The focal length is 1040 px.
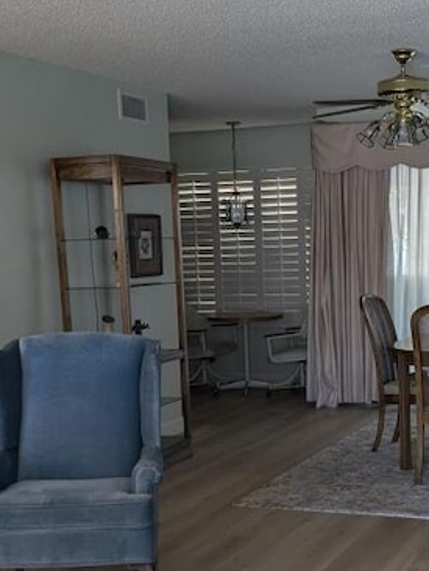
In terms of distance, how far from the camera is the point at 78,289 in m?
6.48

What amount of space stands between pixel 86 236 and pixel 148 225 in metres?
0.49

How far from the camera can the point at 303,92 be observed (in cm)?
767

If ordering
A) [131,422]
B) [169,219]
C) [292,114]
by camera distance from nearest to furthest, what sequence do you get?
[131,422] → [169,219] → [292,114]

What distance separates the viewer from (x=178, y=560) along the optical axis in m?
4.54

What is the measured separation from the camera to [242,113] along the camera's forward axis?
8882 mm

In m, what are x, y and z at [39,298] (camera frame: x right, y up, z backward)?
(-1.01, -0.09, -6.16)

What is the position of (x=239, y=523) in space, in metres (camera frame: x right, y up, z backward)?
(0.12, -1.19, -5.11)

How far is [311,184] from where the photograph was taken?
386 inches

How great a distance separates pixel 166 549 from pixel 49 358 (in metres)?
1.05

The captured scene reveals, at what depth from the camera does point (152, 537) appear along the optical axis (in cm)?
376

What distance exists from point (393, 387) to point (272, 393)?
3113mm

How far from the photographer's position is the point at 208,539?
15.9 feet

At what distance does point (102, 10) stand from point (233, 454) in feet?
10.4

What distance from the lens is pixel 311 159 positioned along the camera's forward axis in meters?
9.73

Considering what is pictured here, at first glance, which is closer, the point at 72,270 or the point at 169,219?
the point at 72,270

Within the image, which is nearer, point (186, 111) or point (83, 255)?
point (83, 255)

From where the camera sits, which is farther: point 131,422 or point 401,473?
point 401,473

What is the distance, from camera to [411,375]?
21.6ft

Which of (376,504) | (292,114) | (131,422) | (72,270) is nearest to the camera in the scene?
(131,422)

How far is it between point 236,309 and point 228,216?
35.3 inches

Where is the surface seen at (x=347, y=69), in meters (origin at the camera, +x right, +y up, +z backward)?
(0.83, 1.33, -6.65)

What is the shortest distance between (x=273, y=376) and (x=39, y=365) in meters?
5.62
